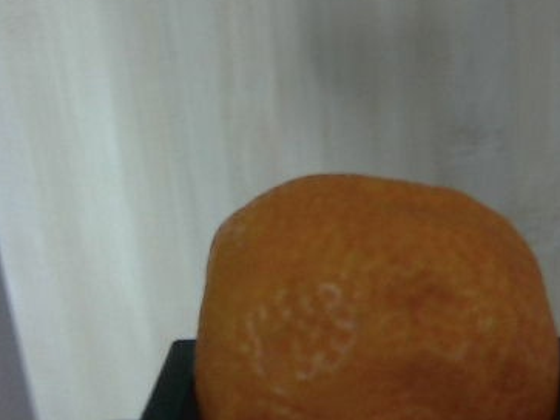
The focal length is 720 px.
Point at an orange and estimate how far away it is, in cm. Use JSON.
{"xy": [377, 337], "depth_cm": 14.1}
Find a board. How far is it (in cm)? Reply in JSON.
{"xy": [275, 5], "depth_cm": 23.7}
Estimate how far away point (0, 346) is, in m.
0.298
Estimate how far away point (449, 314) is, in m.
0.144
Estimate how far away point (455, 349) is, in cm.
14.1
